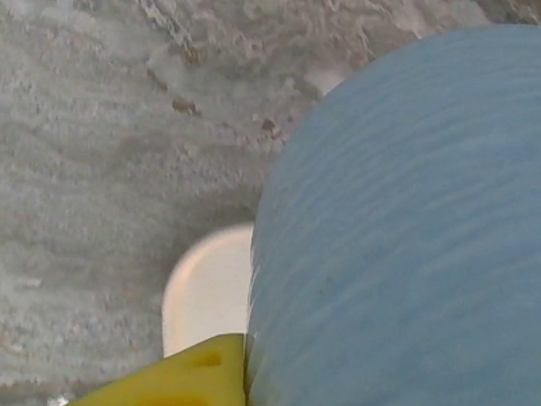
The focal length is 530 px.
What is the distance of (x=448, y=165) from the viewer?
7.2cm

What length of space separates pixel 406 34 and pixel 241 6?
0.225 feet

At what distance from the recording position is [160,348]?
0.23 m

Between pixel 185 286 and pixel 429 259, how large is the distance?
6.54 inches

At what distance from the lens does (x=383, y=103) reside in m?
0.09

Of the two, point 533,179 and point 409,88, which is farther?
point 409,88

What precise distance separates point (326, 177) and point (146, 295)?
0.15 meters

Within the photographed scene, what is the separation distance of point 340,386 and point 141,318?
17.6cm

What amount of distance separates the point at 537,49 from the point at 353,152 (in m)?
0.04

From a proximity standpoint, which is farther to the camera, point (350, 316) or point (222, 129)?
point (222, 129)

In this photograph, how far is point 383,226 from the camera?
0.07m

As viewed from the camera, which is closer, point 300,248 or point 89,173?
point 300,248

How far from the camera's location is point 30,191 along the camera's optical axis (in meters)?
0.20

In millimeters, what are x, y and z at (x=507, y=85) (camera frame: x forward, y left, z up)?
(80, -37, 18)

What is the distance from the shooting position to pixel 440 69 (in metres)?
0.09

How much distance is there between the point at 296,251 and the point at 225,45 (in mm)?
137

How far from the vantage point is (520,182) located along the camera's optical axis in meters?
0.07

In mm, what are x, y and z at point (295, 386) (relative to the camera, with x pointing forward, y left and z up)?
(68, -3, -23)

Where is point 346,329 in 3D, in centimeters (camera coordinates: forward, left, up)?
(6.7, -0.9, -1.6)

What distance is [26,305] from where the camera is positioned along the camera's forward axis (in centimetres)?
21.5

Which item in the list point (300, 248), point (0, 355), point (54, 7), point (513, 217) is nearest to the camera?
point (513, 217)

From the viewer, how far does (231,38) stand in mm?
200

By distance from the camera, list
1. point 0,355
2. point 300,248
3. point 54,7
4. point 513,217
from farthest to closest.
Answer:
1. point 0,355
2. point 54,7
3. point 300,248
4. point 513,217
